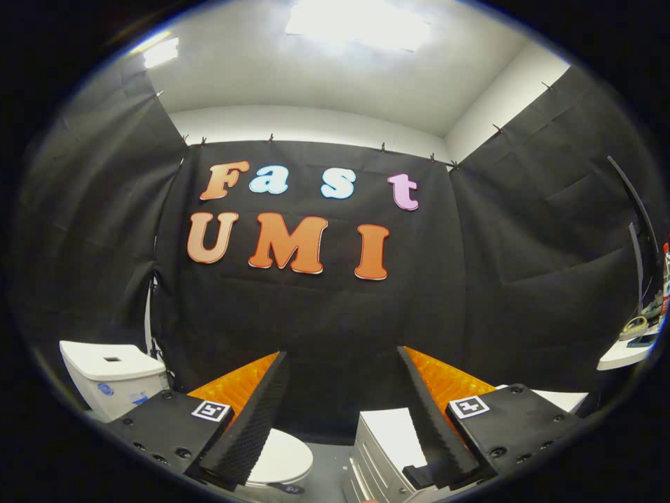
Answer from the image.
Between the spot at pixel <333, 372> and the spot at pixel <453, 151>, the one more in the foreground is the spot at pixel <333, 372>.
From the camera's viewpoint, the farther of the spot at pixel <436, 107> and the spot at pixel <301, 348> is the spot at pixel <436, 107>.
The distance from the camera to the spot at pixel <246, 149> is 1.42 meters.
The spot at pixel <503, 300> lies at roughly 0.89 meters from the camera.
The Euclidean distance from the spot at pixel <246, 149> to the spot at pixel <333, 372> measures 1.72 meters.
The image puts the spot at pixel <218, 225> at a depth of 1.21 meters.
